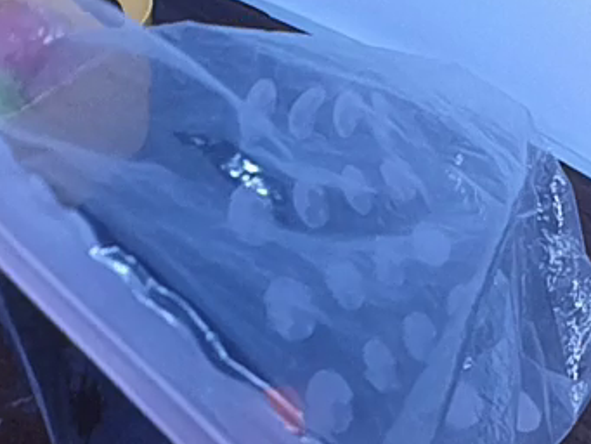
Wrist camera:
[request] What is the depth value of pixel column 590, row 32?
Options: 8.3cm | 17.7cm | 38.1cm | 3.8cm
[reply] 38.1cm
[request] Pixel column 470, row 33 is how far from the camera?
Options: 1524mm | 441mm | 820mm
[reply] 441mm
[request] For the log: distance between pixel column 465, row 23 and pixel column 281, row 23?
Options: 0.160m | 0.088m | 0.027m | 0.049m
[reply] 0.160m
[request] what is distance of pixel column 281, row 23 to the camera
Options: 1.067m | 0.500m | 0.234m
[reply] 0.500m
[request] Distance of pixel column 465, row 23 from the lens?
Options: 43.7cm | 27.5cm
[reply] 43.7cm
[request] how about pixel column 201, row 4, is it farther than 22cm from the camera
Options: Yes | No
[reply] Yes
